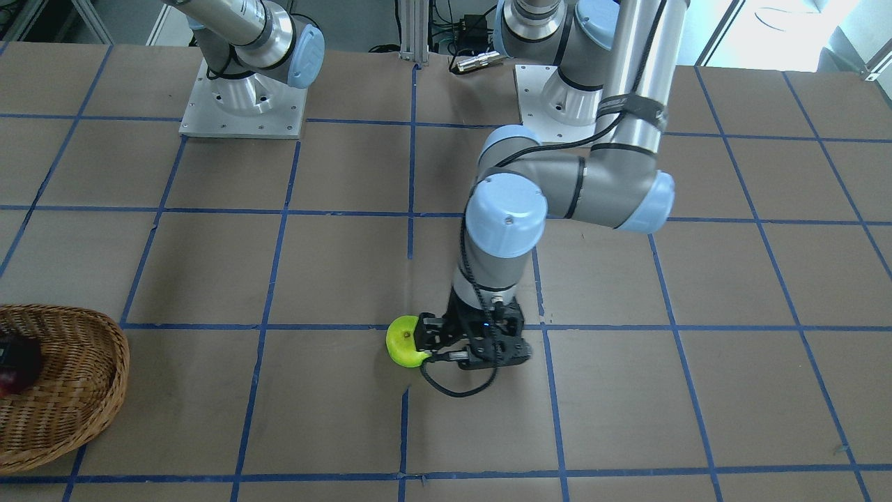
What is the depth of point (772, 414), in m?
0.81
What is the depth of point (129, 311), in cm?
83.8
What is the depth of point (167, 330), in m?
0.83
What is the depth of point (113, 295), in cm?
85.6
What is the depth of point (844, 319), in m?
0.90
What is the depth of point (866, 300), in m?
0.92
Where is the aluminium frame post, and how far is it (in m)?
(414, 14), 1.088 m
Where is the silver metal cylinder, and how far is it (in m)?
(481, 60), 1.178 m
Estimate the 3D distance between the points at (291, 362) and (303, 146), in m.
0.47
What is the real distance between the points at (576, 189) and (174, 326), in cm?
70.7
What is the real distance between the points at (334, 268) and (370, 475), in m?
0.36
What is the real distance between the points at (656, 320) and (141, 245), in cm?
96.1
